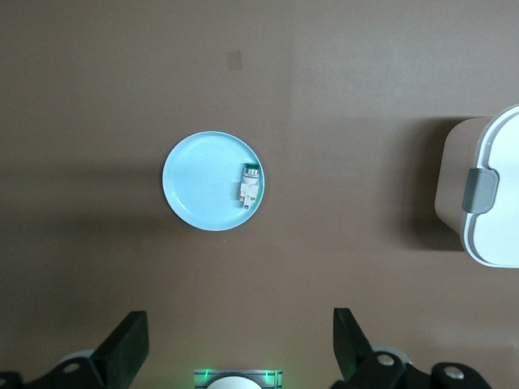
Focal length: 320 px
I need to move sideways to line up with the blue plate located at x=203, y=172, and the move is 10.0 cm to the left.
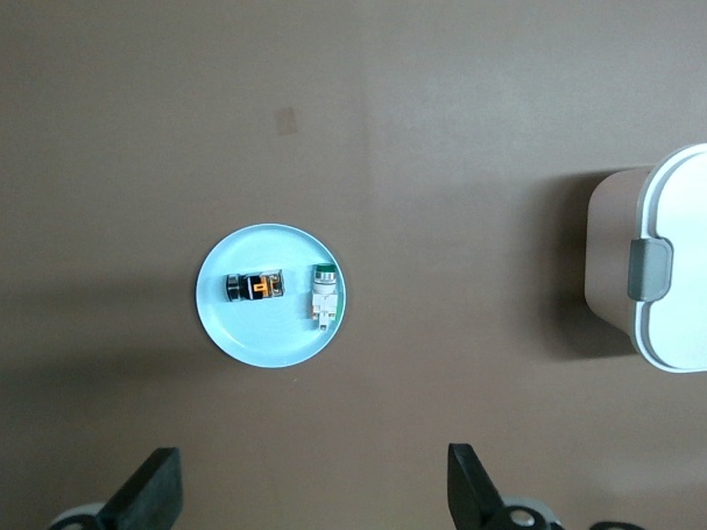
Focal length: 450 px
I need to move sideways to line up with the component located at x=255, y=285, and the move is 10.0 cm to the left.
